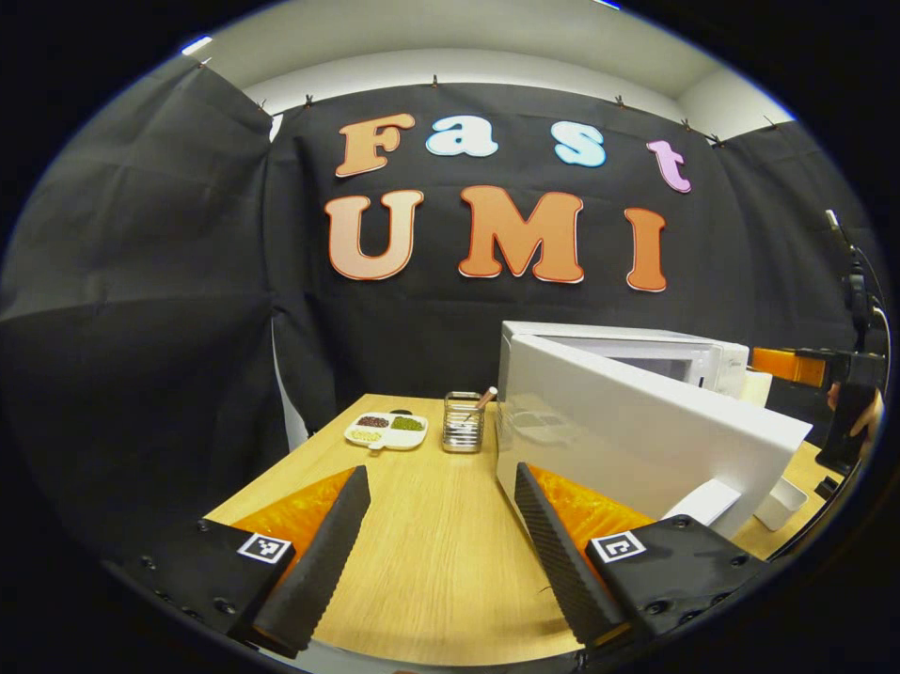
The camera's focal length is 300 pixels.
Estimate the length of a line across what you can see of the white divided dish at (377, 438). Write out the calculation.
Actual span ~ 16.5 cm
Edges: (345, 431), (427, 431)
Span in the image = 427 - 345 = 82 px
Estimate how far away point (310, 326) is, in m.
0.990
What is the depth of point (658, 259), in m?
0.740
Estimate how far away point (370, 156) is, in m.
0.805
